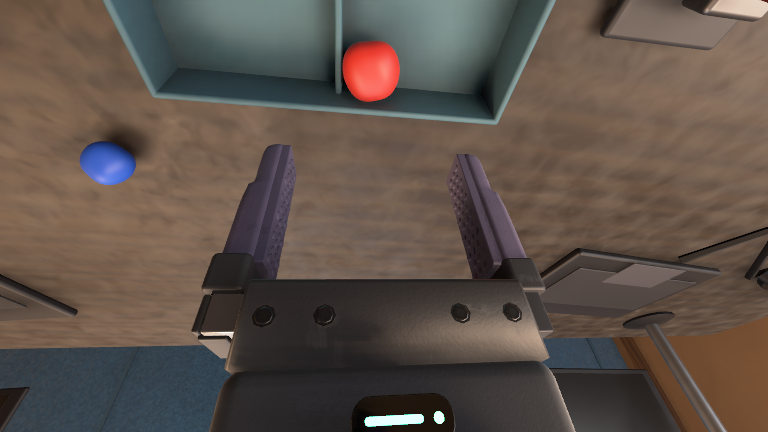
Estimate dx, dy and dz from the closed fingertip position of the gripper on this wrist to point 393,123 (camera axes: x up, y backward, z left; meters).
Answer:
(0.069, -0.159, -0.013)

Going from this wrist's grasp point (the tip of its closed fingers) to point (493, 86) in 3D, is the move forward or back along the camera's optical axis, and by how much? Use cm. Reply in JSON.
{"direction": "forward", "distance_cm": 10.8}

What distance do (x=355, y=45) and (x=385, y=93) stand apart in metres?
0.037

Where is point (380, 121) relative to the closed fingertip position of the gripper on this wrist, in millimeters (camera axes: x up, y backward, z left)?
(70, -157, 0)

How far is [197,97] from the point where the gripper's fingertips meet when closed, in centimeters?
16.3

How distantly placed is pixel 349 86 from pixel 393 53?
0.127 ft

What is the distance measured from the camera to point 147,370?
2073 mm

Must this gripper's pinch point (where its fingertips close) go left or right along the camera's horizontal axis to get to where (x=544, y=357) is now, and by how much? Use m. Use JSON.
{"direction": "right", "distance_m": 0.039}

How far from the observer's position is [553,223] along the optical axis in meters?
0.433

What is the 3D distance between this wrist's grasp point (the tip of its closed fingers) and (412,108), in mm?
122

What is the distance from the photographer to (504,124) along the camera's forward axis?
295 mm

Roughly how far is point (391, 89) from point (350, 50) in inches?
1.51

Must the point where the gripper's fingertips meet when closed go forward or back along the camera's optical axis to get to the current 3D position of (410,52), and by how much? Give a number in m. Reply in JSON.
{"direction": "forward", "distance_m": 0.100}

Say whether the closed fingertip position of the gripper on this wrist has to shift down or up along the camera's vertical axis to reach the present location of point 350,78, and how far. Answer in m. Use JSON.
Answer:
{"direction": "up", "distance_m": 0.075}

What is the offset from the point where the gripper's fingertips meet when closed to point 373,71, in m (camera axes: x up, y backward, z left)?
(0.077, -0.072, 0.003)

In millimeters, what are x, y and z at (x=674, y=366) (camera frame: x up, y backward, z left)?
(-377, -727, -728)

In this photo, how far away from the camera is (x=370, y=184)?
0.351 meters

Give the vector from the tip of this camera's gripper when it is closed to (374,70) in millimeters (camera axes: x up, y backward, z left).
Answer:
(77, -72, 3)

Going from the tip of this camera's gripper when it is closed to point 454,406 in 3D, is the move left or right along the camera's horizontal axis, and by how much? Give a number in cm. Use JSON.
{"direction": "right", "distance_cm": 1.7}

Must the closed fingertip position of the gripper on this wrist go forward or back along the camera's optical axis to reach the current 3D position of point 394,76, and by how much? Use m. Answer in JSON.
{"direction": "forward", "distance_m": 0.080}
